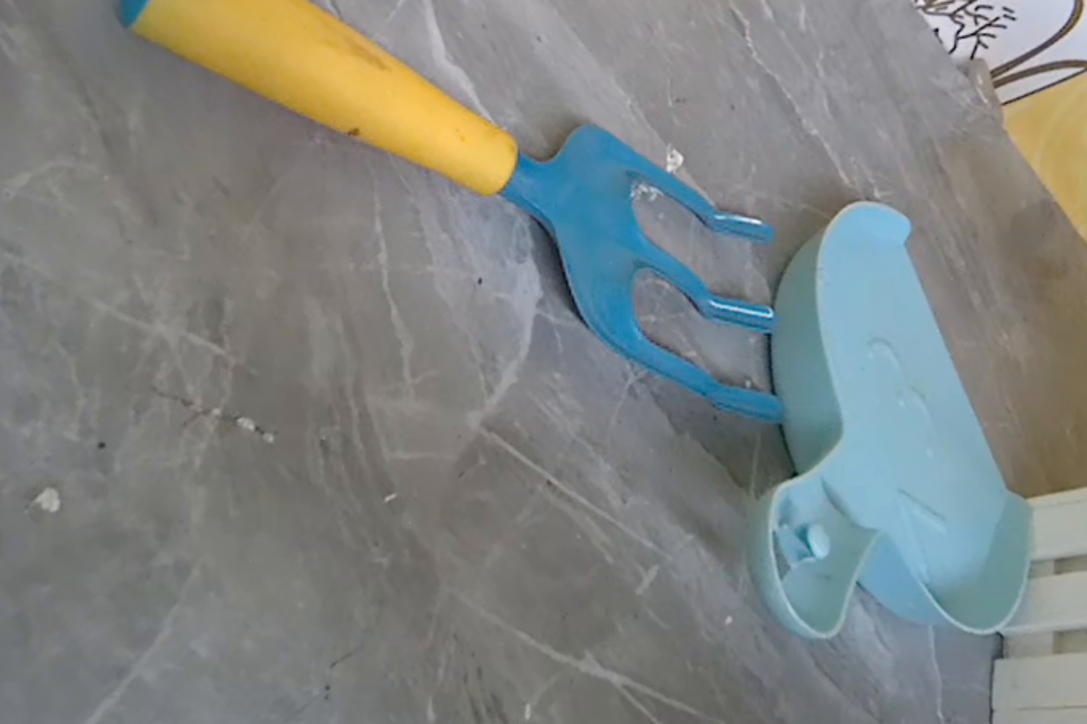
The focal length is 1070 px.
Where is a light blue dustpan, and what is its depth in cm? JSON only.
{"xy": [879, 453], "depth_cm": 39.2}
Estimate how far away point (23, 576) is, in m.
0.20
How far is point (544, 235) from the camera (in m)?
0.31
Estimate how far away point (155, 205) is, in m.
0.23
